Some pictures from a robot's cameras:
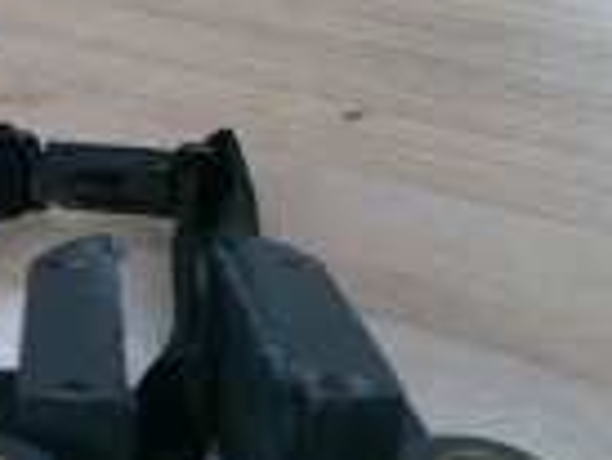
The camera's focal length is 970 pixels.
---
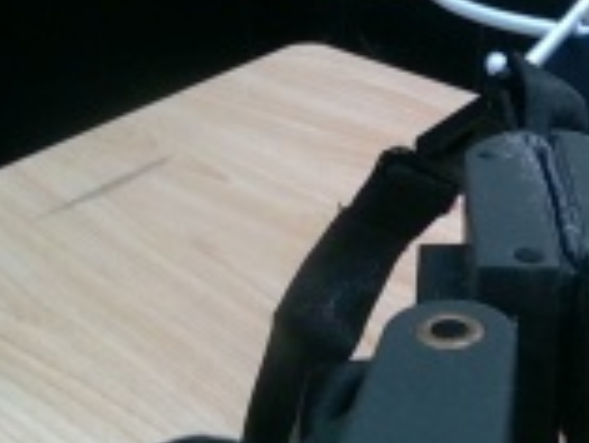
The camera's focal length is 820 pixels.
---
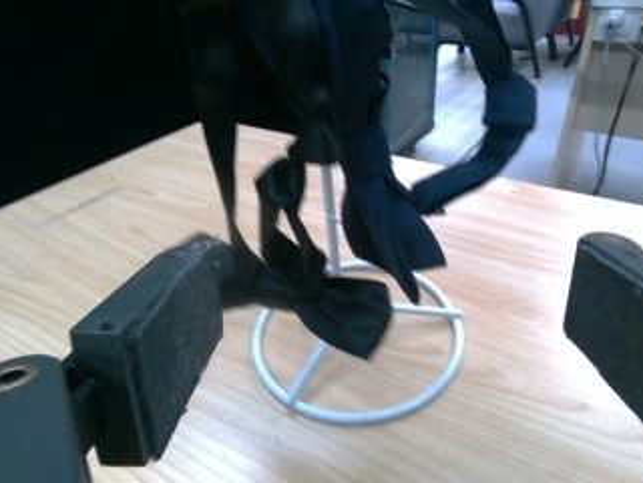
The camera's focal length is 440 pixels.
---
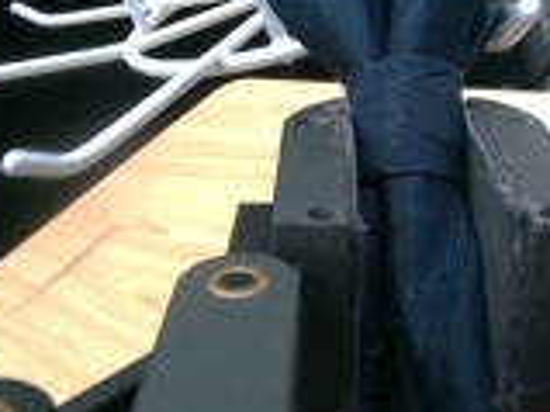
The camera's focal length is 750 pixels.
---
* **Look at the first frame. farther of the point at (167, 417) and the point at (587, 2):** The point at (587, 2).
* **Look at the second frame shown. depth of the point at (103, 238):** 494 millimeters.
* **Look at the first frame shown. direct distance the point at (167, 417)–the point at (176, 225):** 23 millimeters.
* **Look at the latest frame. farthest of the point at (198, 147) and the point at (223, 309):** The point at (198, 147).
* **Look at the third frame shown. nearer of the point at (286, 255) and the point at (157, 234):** The point at (286, 255).
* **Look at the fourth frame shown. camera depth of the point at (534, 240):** 74 millimeters.
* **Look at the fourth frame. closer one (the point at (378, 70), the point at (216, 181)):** The point at (378, 70).
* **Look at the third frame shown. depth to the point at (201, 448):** 235 millimeters.
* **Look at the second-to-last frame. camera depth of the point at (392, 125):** 1768 millimeters.
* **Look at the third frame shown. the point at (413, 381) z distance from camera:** 252 millimeters.
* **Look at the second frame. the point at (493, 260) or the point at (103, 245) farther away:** The point at (103, 245).
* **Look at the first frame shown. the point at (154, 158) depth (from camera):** 110 millimeters.
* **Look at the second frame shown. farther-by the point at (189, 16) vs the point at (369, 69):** 744 millimeters.
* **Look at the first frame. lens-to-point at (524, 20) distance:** 142 millimeters.
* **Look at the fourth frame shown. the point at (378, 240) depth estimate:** 94 millimeters.
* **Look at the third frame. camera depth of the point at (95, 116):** 1179 millimeters.
